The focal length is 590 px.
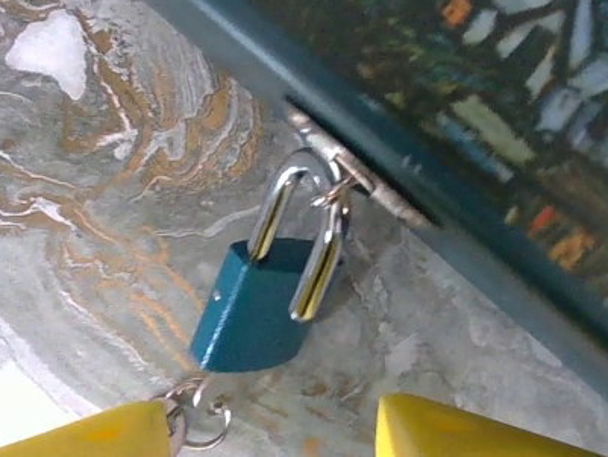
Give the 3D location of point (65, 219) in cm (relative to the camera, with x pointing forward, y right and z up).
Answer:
(13.3, -5.5, 0.2)

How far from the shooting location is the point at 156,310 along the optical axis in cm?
13.2

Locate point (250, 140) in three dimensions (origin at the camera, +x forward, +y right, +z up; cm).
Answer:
(13.1, -1.2, 2.0)

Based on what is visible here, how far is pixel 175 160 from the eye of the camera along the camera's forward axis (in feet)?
0.432

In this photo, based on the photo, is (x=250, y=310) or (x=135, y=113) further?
(x=135, y=113)

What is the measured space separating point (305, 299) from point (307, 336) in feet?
0.131

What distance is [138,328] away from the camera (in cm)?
13.2

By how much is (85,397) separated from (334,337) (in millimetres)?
58

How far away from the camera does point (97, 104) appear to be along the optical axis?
133 mm

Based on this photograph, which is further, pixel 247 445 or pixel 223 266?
pixel 247 445

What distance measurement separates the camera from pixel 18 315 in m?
0.134

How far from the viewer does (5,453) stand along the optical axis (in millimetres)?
72

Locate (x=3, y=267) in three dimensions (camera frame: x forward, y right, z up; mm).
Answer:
(134, -70, -9)

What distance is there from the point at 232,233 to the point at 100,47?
0.053m

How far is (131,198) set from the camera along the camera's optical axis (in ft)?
0.434

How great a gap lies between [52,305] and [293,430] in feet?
0.201

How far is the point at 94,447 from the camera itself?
0.075 m

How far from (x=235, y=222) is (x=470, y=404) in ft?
0.207

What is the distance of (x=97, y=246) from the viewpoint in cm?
13.3

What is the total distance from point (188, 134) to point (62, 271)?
43 mm

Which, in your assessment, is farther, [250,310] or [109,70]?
[109,70]
